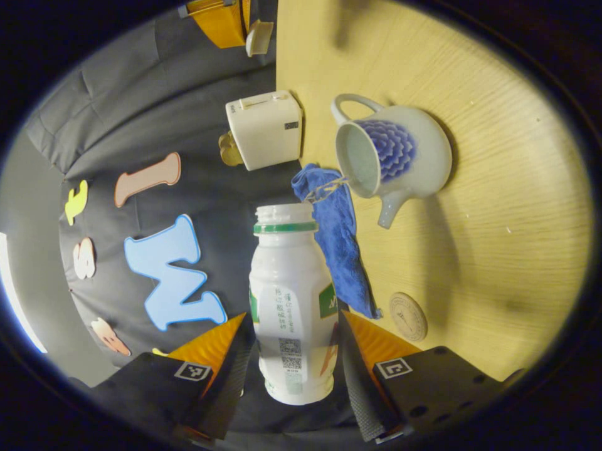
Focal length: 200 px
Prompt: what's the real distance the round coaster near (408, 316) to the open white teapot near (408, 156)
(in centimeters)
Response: 23.5 centimeters.

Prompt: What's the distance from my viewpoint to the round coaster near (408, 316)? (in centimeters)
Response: 21.5 centimeters.

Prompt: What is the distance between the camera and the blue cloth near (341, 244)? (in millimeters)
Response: 364 millimeters.

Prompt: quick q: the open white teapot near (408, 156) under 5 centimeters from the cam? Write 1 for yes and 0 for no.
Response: 0

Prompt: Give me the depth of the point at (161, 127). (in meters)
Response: 0.542 meters.

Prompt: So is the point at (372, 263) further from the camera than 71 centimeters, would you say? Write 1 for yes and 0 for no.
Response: 0

